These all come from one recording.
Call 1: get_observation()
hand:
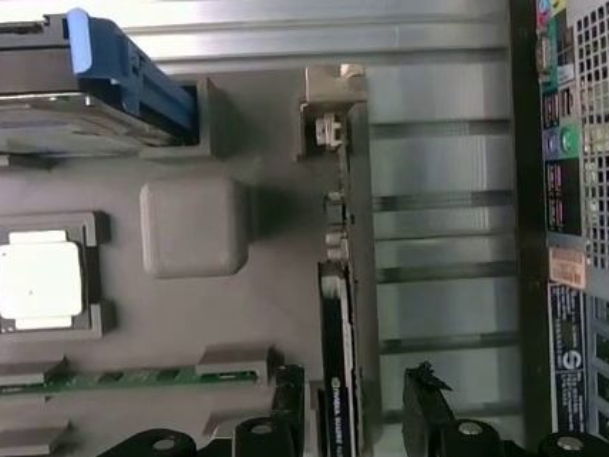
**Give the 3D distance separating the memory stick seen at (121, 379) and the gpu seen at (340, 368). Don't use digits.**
thirteen centimetres

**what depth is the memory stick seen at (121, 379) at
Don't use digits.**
twenty-nine centimetres

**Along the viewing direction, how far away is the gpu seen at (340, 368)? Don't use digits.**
twenty-three centimetres

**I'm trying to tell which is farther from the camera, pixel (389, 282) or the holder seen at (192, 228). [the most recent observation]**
pixel (389, 282)

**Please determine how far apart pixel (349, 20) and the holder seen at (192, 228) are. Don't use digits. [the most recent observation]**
nineteen centimetres

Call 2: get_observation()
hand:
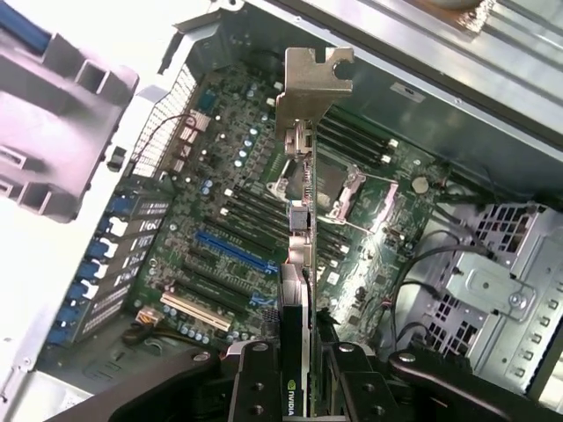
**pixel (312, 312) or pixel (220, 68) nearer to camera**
pixel (312, 312)

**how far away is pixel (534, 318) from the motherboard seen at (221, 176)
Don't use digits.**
thirty-six centimetres

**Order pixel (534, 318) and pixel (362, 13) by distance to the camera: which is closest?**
pixel (534, 318)

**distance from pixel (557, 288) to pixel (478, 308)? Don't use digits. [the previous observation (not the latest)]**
four centimetres

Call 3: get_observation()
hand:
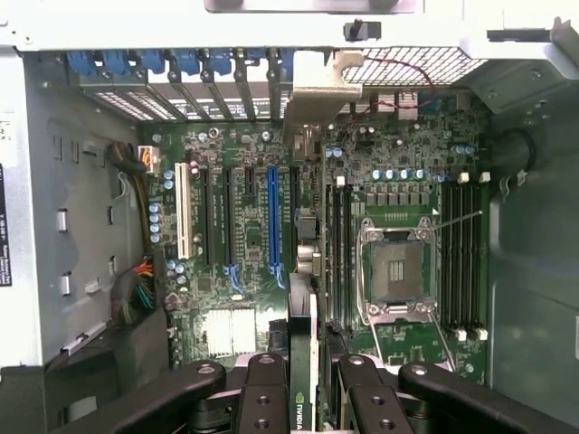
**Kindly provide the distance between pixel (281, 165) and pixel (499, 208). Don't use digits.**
twenty-one centimetres

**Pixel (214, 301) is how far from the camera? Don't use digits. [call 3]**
thirty-four centimetres

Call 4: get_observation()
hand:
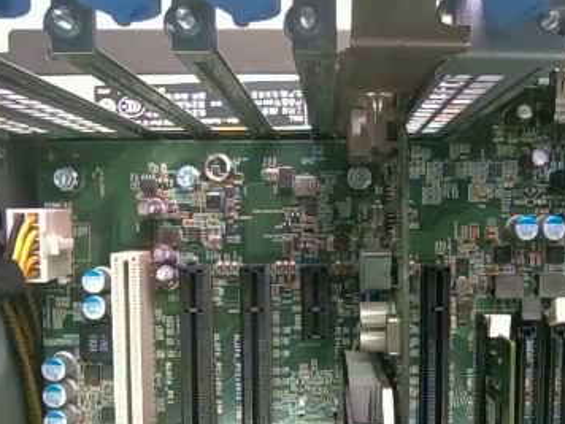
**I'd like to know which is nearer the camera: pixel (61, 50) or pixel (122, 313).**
pixel (61, 50)

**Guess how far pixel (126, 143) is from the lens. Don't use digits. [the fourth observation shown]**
twenty-two centimetres

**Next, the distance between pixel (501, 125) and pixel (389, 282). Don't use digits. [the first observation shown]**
eleven centimetres

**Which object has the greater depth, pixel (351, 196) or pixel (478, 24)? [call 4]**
pixel (351, 196)

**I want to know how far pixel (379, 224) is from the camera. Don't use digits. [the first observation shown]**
thirty-one centimetres

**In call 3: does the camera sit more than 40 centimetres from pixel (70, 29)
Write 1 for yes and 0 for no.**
0

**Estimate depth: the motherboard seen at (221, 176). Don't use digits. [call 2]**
forty-one centimetres

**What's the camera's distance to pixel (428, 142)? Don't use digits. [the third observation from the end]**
thirty-eight centimetres

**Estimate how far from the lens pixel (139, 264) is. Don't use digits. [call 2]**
forty centimetres

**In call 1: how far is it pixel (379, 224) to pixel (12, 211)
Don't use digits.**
twenty centimetres

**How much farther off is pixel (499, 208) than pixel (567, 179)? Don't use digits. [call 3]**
eight centimetres

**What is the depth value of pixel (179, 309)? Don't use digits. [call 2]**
forty centimetres

